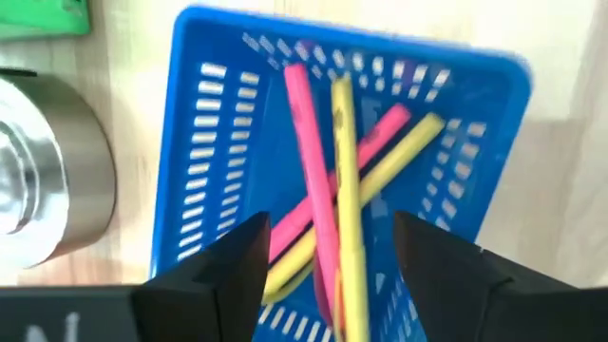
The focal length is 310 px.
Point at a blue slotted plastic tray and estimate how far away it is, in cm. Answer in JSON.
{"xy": [231, 176], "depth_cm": 15.9}
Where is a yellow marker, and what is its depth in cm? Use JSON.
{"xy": [343, 107], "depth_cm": 12.9}
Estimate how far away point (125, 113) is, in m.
0.191
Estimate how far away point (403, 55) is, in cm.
8.8
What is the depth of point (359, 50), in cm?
9.4
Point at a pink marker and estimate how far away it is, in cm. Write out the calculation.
Location: (296, 75)
Endpoints: (294, 64), (334, 282)
Size in the image = sqrt((334 - 294)**2 + (282 - 64)**2) = 222 px
Actual size ~ 9.6 cm
Distance = focal length * actual size / size in the image = 310 * 9.6 / 222 = 13.4 cm
